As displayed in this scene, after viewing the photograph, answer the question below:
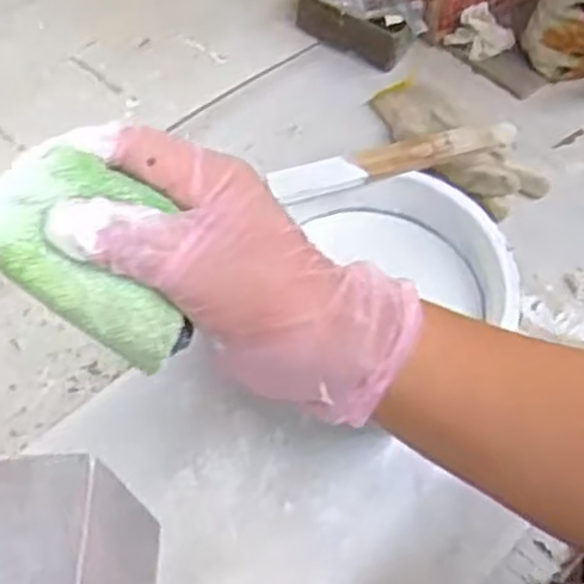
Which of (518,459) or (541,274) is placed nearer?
(518,459)

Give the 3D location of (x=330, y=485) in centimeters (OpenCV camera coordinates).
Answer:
(2.8, 14.0, 61.5)

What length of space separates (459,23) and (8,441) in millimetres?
609

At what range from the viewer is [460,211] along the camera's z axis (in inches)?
25.93

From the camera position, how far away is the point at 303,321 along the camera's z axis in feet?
0.989

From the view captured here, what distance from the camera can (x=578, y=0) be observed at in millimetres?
786

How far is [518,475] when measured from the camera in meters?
0.338

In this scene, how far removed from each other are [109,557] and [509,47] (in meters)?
0.756

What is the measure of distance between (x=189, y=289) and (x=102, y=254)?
0.032 meters

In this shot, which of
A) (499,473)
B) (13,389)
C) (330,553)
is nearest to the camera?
(499,473)

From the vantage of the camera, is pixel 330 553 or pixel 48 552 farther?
pixel 330 553

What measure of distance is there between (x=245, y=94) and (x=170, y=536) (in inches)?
17.41

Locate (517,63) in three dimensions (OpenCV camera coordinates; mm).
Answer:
(247, -249, 881)

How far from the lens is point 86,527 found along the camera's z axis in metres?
0.255

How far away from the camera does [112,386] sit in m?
0.667

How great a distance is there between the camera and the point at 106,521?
0.922 ft

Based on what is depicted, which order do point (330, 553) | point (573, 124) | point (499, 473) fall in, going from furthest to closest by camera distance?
1. point (573, 124)
2. point (330, 553)
3. point (499, 473)

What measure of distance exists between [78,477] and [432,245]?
0.524 m

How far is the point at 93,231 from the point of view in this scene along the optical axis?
0.915 feet

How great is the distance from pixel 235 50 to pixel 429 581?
560 mm

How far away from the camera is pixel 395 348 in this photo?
0.307 meters

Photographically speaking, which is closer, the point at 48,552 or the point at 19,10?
the point at 48,552

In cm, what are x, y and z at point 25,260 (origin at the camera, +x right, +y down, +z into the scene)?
(-8.8, -1.1, 27.9)
